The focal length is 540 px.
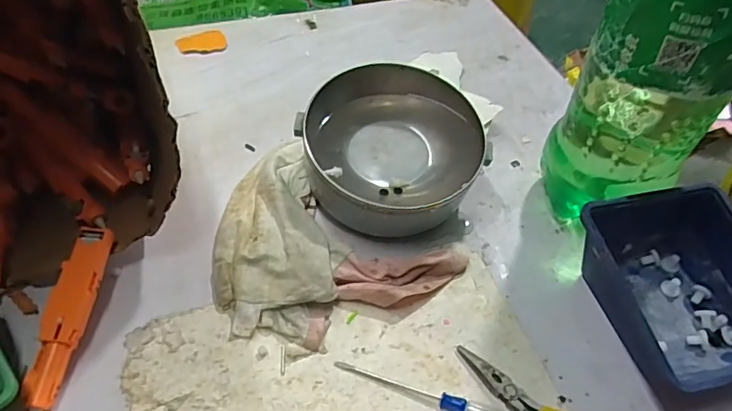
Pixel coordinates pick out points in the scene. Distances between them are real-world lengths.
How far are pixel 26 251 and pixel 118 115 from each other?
125mm

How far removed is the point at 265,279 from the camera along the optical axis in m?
0.391

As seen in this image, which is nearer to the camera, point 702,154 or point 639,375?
point 639,375

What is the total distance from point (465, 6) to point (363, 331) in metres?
0.465

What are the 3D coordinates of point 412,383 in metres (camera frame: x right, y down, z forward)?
(0.031, 0.120, 0.362)

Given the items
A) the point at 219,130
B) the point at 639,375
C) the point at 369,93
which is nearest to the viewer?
the point at 639,375

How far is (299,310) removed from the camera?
384 mm

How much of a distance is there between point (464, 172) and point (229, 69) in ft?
0.954

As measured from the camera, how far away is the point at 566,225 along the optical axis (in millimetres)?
458

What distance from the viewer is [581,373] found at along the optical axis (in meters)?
0.375

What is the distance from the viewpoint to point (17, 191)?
409 millimetres

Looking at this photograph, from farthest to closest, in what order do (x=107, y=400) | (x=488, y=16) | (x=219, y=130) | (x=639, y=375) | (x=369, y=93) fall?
(x=488, y=16) → (x=219, y=130) → (x=369, y=93) → (x=639, y=375) → (x=107, y=400)

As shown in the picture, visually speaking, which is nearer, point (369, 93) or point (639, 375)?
point (639, 375)

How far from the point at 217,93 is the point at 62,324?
27.8 centimetres

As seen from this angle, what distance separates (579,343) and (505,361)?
60 millimetres

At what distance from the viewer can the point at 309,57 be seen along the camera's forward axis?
59.1 centimetres

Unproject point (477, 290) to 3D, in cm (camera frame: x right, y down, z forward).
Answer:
(8.6, 6.5, 41.4)

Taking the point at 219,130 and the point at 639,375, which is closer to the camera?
the point at 639,375

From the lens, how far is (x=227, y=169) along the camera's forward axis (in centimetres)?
47.7

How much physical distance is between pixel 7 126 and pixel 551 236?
17.19 inches

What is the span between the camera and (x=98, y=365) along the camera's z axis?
353mm

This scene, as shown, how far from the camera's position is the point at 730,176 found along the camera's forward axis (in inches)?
19.84

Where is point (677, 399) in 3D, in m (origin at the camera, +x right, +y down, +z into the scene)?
(0.212, 0.132, 0.364)
